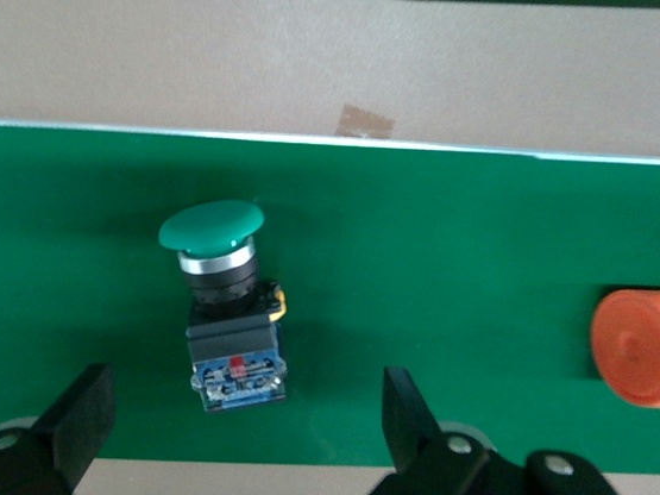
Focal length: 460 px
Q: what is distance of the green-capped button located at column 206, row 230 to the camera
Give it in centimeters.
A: 17 cm
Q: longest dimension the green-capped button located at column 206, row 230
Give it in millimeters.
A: 40 mm
